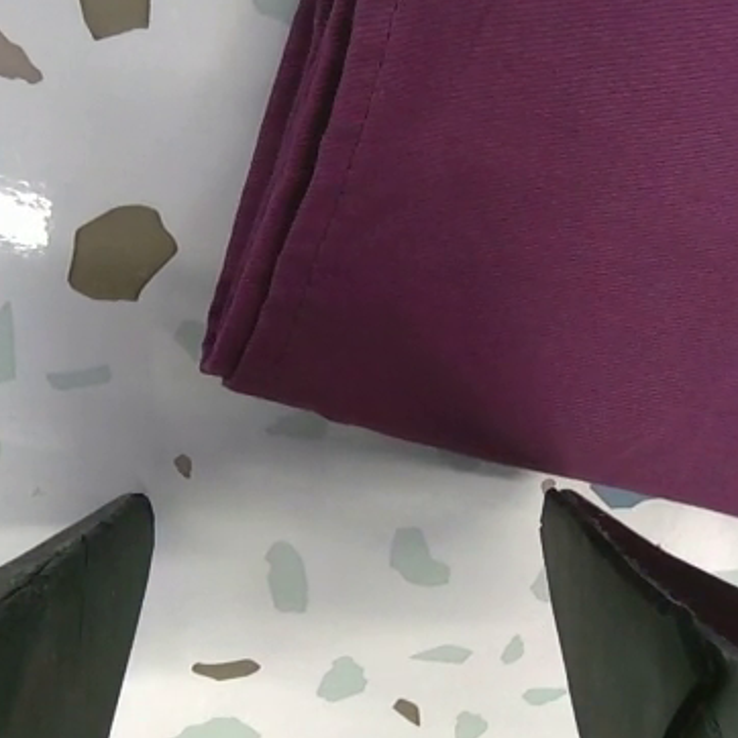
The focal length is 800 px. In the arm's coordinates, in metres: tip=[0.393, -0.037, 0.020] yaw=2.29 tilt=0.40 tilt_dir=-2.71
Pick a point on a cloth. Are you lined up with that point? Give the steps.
Cloth: pixel (639, 180)
Spot straight below the gripper: (345, 479)
Offset right in the image ≈ 0.050 m
Offset up in the image ≈ 0.057 m
Image right, in the arm's axes = (cos(yaw), sin(yaw)) = (cos(2.29), sin(2.29)) = (-0.659, 0.752)
Image up, in the arm's axes = (-sin(yaw), cos(yaw)) = (-0.752, -0.659)
Move = offset right · image right + offset up · image up = 0.050 · (-0.659, 0.752) + 0.057 · (-0.752, -0.659) = (-0.076, 0.000) m
New position = tip + move = (0.393, -0.037) + (-0.076, 0.000) = (0.317, -0.037) m
Distance to move = √((-0.076)² + 0.000²) = 0.076 m
Lined up (within 0.02 m)? 0.076 ≥ 0.02, so no
